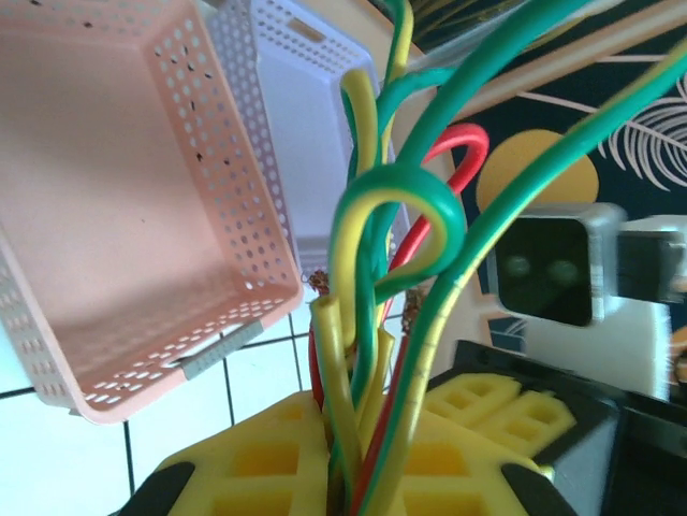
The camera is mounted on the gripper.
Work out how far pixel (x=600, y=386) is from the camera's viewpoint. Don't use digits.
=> Fourteen centimetres
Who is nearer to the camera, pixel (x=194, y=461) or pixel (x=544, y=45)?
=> Pixel (x=194, y=461)
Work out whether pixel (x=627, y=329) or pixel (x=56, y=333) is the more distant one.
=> Pixel (x=56, y=333)
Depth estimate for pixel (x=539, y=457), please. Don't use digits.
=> Eleven centimetres
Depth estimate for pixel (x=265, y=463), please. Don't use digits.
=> Seven centimetres
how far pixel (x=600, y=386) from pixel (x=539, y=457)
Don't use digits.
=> Five centimetres
